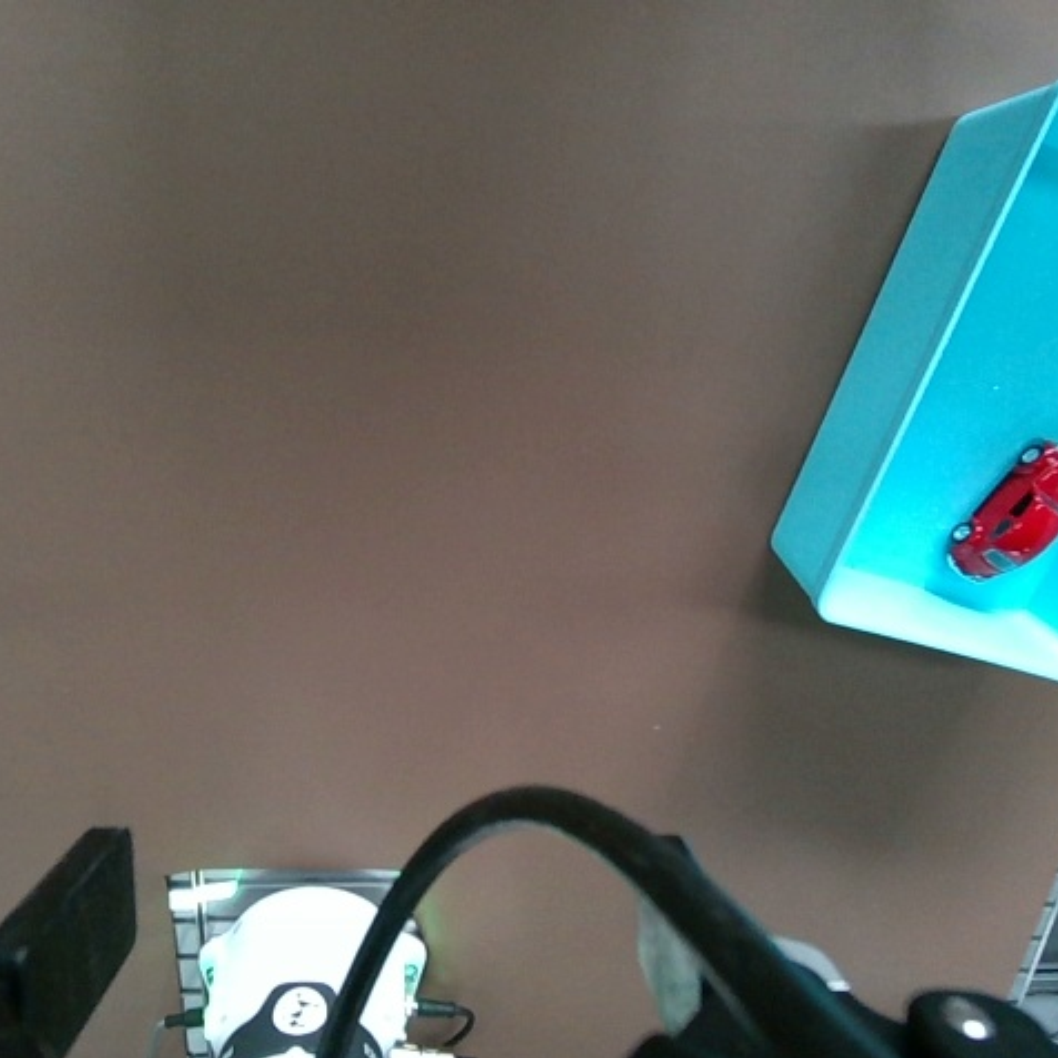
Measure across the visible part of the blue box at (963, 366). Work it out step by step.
True size: about 32.8 cm
Edges: (963, 116), (963, 654)
Apparent size = 654 - 116 = 538 px
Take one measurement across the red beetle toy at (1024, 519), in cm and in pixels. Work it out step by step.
True size: about 5.1 cm
Edges: (993, 491), (1051, 543)
Apparent size = sqrt((1051 - 993)^2 + (543 - 491)^2) = 78 px
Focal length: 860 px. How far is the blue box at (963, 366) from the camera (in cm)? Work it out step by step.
Distance = focal length * true size / apparent size = 860 * 32.8 / 538 = 52.4 cm
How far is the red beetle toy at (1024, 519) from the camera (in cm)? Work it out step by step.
Distance = focal length * true size / apparent size = 860 * 5.1 / 78 = 56.2 cm
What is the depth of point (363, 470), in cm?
56.5
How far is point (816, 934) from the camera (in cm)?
74.3
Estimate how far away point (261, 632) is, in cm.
60.2
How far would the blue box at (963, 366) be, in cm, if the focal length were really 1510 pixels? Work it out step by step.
Distance = focal length * true size / apparent size = 1510 * 32.8 / 538 = 92.1 cm
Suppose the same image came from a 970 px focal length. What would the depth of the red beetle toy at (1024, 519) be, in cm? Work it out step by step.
Distance = focal length * true size / apparent size = 970 * 5.1 / 78 = 63.4 cm
